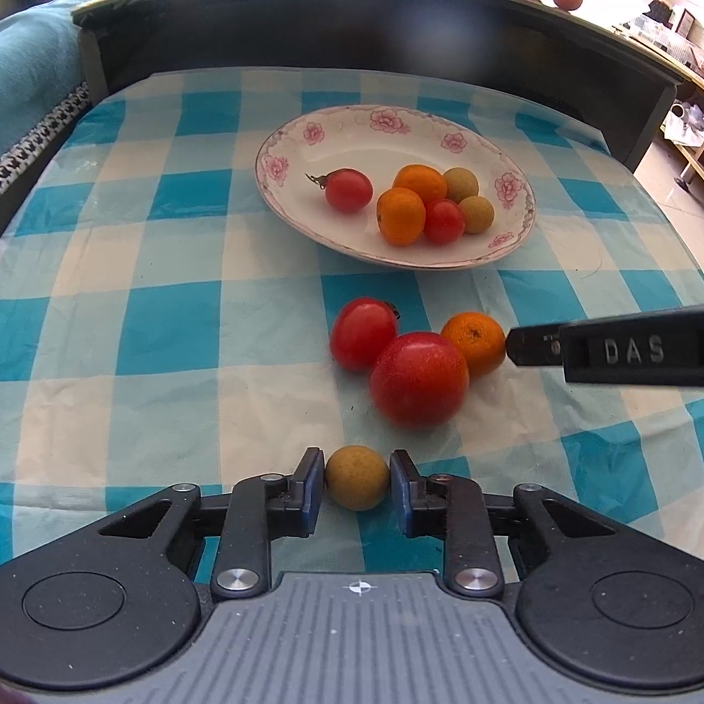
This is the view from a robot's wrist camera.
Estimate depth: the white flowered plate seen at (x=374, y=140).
11 in
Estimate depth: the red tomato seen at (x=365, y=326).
7 in
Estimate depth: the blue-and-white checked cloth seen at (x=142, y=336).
7 in
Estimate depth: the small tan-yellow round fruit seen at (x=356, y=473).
6 in
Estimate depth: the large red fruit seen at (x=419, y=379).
6 in
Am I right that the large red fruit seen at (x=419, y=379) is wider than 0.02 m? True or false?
true
